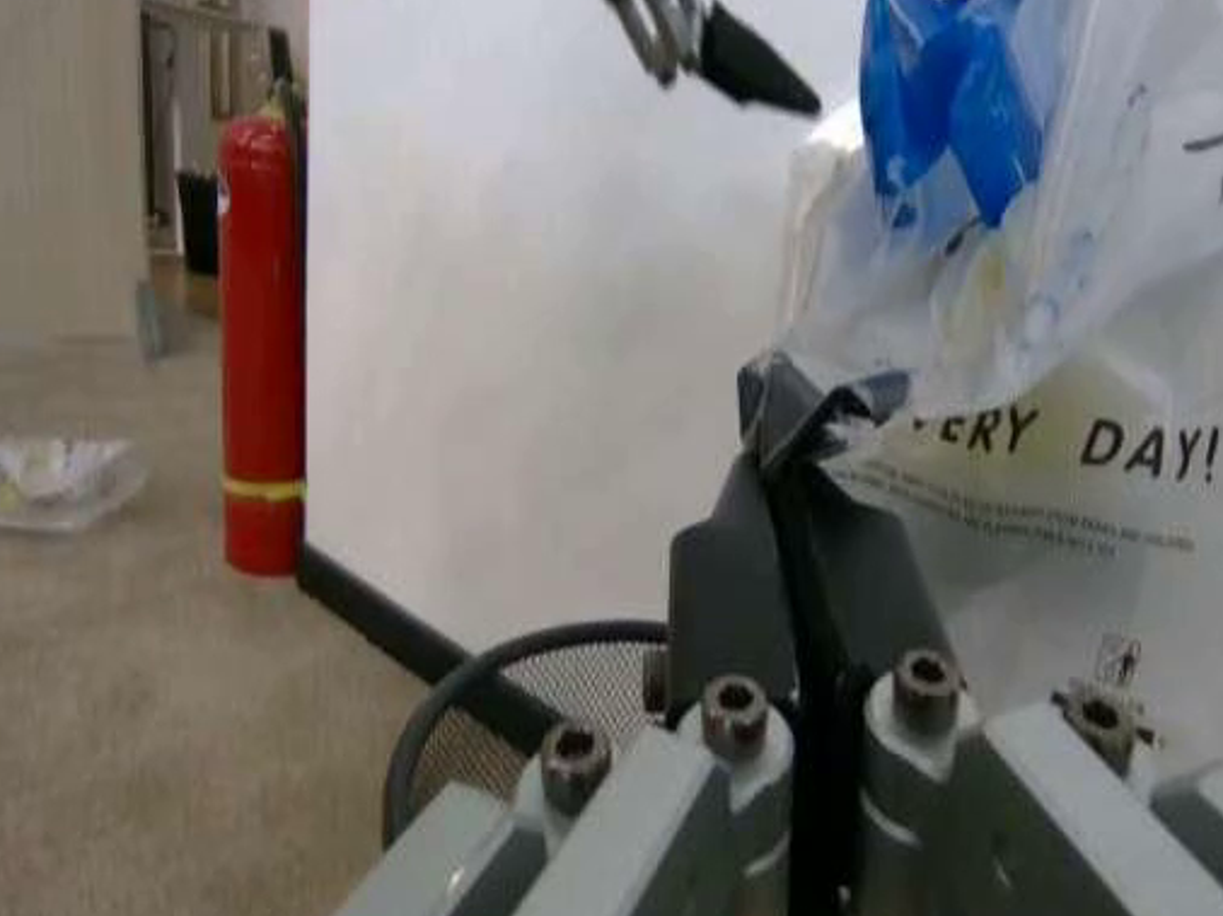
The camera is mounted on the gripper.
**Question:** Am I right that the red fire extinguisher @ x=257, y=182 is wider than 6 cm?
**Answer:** yes

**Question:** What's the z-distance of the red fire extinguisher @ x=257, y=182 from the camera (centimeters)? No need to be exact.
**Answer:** 92 cm from the camera.

